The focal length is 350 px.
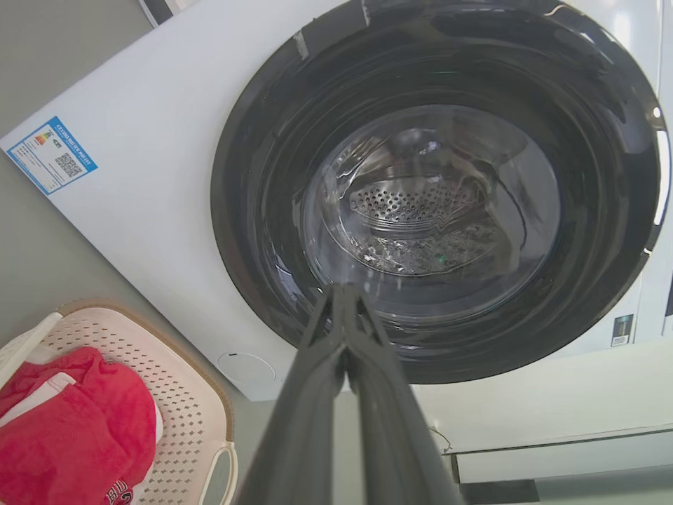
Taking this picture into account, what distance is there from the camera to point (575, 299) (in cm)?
40.3

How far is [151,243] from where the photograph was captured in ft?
1.563

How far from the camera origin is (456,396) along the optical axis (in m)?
1.381

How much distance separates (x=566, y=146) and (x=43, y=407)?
23.40 inches

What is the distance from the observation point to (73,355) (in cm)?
41.0

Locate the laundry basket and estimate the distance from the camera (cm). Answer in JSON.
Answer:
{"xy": [181, 393], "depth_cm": 50.5}

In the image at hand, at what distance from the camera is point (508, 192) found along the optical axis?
1.230ft

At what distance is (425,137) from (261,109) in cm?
16.9

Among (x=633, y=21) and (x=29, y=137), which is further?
(x=29, y=137)

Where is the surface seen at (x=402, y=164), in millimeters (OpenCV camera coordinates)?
(75, -100, 384)

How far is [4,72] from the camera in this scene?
1.488 ft

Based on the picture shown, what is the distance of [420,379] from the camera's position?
51.6 cm

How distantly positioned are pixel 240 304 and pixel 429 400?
115.4cm

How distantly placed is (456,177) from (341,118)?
0.496 ft

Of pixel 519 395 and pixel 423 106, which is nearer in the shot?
pixel 423 106

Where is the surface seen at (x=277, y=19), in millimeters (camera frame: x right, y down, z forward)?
(-52, -206, 292)

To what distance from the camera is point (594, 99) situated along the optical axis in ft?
0.891

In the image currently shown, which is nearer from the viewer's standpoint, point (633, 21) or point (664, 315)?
point (633, 21)
